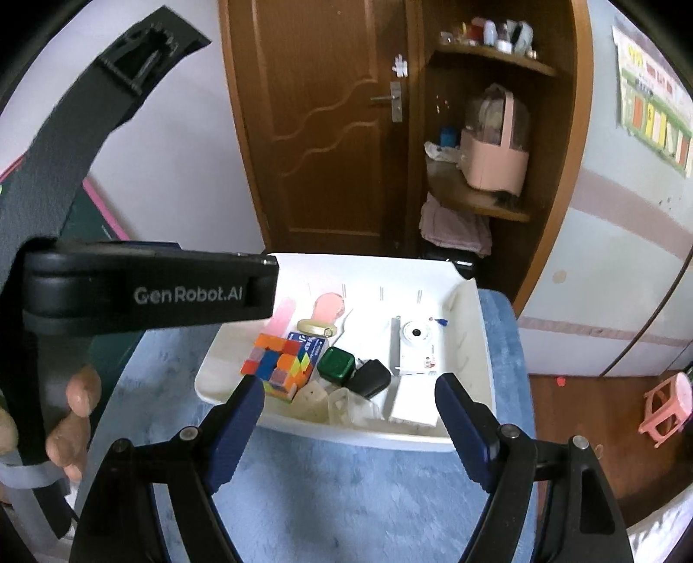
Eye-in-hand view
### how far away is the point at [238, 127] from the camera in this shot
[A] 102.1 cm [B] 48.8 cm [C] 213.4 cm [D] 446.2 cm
A

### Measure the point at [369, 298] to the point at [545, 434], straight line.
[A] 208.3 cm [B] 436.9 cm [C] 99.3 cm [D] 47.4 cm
C

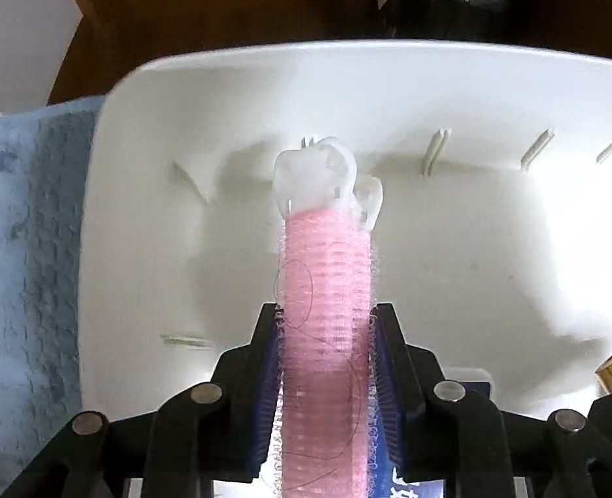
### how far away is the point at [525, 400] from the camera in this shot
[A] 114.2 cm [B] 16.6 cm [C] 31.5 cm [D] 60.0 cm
B

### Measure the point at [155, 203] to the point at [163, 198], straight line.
0.7 cm

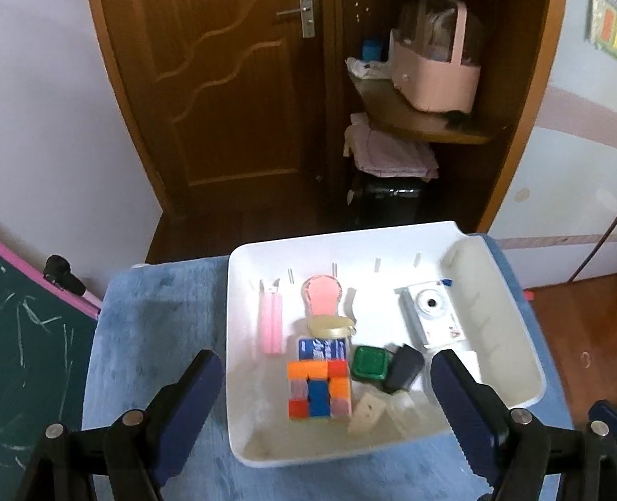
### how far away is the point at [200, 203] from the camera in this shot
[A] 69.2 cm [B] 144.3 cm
B

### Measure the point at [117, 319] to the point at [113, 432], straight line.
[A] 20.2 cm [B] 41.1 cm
B

